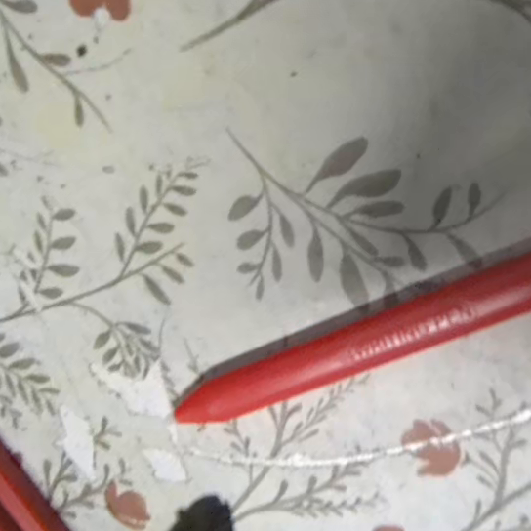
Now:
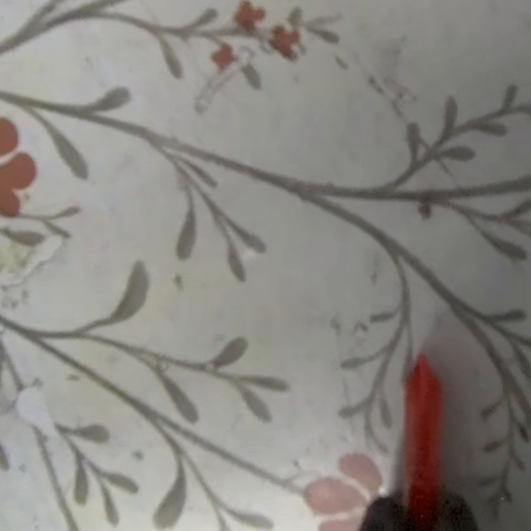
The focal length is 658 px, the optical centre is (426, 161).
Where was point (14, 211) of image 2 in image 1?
out of view
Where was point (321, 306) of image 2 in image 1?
out of view
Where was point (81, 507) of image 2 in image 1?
out of view
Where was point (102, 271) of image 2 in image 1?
out of view
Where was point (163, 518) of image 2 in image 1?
out of view
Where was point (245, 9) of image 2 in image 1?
out of view
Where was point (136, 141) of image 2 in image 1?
out of view
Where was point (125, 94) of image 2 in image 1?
out of view
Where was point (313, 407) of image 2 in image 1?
out of view
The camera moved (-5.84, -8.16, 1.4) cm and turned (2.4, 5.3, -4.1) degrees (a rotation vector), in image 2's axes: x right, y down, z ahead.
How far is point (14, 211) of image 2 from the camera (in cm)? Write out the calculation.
In image 1: out of view, so can't triangulate
Estimated depth ≈ 10.1 cm
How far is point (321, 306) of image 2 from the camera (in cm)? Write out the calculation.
In image 1: out of view, so can't triangulate
Estimated depth ≈ 9.4 cm
